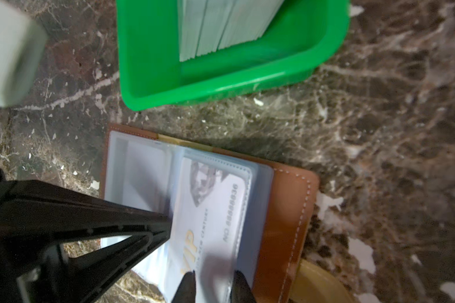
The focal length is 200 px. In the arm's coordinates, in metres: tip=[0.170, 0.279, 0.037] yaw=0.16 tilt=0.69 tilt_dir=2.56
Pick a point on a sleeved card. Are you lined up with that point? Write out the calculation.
Sleeved card: pixel (215, 218)
Where the gripper would land if lowered straight down: (210, 280)
Offset right in the picture ≈ 0.001 m
Offset up in the picture ≈ 0.028 m
Picture right, in the arm's axes = (cos(yaw), sin(yaw)) = (cos(0.16), sin(0.16)) = (0.987, 0.159)
Picture up, in the arm's axes = (-sin(yaw), cos(yaw)) = (-0.159, 0.987)
Move = offset right × picture right + offset up × picture up = 0.001 × (0.987, 0.159) + 0.028 × (-0.159, 0.987) = (-0.003, 0.028) m
Goal = tip + move = (0.170, 0.279) + (-0.003, 0.028) = (0.167, 0.307) m
Distance to move = √((-0.003)² + 0.028²) = 0.028 m
Lined up (within 0.02 m)? 0.028 ≥ 0.02, so no
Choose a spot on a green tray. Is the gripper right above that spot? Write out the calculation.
Green tray: pixel (145, 78)
Where the gripper would land if lowered straight down: (210, 280)
Offset right in the picture ≈ -0.034 m
Offset up in the picture ≈ 0.096 m
Picture right, in the arm's axes = (cos(yaw), sin(yaw)) = (cos(0.16), sin(0.16)) = (0.987, 0.159)
Picture up, in the arm's axes = (-sin(yaw), cos(yaw)) = (-0.159, 0.987)
Move = offset right × picture right + offset up × picture up = -0.034 × (0.987, 0.159) + 0.096 × (-0.159, 0.987) = (-0.049, 0.089) m
Goal = tip + move = (0.170, 0.279) + (-0.049, 0.089) = (0.121, 0.368) m
Distance to move = √((-0.049)² + 0.089²) = 0.102 m
Lined up (within 0.02 m)? 0.102 ≥ 0.02, so no
